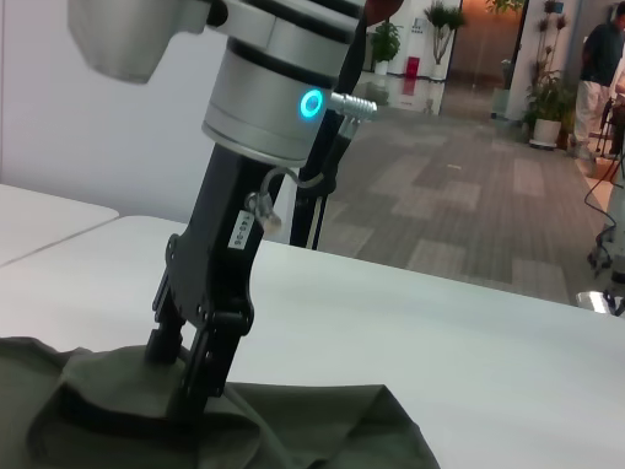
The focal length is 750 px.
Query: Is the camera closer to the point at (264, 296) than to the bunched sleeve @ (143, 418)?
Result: No
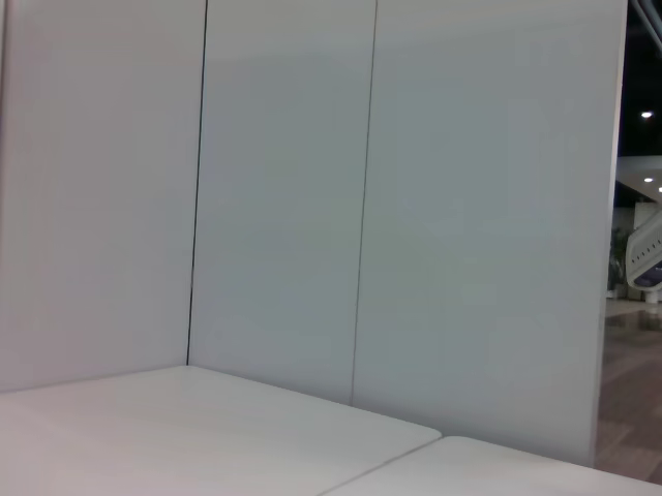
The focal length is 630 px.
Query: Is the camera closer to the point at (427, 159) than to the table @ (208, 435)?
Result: No
